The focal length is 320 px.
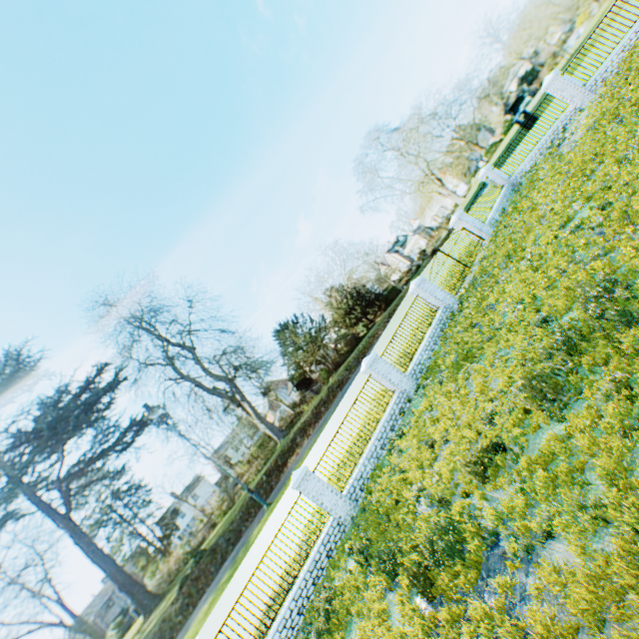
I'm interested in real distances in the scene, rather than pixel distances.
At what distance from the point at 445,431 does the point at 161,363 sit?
6337 cm

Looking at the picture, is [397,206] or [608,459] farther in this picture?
[397,206]

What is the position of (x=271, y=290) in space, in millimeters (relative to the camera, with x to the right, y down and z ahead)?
(-9946, -6050, 65625)

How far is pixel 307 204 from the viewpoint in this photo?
2448 inches

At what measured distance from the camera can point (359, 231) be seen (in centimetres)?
6350

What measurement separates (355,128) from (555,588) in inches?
2543

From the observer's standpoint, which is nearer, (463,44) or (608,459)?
(608,459)

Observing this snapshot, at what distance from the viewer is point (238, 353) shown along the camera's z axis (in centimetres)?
6538

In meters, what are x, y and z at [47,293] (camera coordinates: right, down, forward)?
(-45.24, -4.40, 53.12)

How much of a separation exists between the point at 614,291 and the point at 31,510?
73337 millimetres

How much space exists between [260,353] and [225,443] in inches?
737

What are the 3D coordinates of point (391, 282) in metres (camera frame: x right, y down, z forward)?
(14.56, -7.53, 64.25)

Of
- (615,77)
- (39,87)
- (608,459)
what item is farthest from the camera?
(39,87)

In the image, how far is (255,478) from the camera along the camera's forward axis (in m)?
61.8

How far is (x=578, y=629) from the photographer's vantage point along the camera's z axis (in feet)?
10.1

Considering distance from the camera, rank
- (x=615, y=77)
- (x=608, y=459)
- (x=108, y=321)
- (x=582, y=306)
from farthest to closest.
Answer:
1. (x=108, y=321)
2. (x=615, y=77)
3. (x=582, y=306)
4. (x=608, y=459)

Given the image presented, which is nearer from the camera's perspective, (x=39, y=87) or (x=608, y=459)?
(x=608, y=459)

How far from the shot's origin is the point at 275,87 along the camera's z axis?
175 ft

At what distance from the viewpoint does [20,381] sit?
170 ft

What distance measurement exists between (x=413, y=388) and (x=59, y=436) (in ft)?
211

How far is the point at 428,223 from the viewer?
197ft

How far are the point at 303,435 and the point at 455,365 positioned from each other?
59.8 metres

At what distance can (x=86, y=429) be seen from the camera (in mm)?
55562
